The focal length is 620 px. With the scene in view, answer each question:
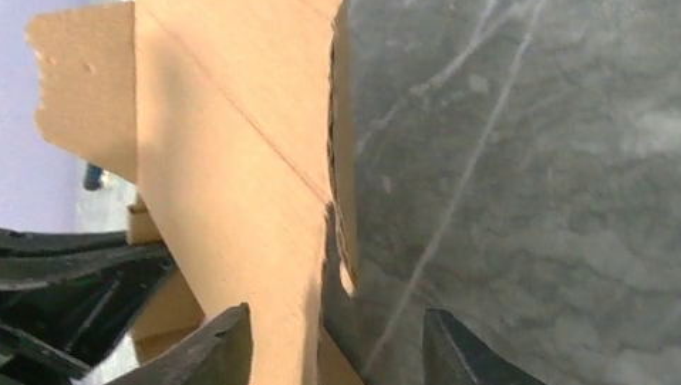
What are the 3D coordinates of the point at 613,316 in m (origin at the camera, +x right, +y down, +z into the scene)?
(0.068, 0.031, 0.148)

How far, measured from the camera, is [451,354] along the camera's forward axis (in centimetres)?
10.4

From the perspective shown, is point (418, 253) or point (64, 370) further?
point (64, 370)

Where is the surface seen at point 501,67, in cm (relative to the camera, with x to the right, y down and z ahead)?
(4.8, -3.7, 18.6)

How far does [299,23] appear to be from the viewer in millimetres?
132

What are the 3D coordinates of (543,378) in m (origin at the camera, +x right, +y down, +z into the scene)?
(0.056, 0.051, 0.164)

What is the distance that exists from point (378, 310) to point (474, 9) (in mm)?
111

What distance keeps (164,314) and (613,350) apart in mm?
260

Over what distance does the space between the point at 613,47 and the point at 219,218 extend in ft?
0.414

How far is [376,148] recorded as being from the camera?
9.37 inches

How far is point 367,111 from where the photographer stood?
0.802 ft

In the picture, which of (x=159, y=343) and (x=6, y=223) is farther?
(x=6, y=223)

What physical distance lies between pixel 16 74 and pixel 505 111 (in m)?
0.733

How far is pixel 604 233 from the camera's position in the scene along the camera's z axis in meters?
0.152

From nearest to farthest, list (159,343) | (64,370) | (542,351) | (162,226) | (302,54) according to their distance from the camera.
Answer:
(302,54) < (542,351) < (162,226) < (64,370) < (159,343)

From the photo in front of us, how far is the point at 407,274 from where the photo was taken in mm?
218

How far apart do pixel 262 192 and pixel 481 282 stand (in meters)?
0.072

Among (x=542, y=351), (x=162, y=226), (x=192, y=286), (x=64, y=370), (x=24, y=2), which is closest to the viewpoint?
(x=542, y=351)

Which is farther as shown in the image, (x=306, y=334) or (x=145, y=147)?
(x=145, y=147)

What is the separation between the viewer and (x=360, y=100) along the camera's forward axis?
9.80 inches

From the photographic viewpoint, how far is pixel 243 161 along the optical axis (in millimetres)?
177

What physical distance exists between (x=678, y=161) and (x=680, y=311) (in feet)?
0.112

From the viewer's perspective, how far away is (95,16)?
0.269m
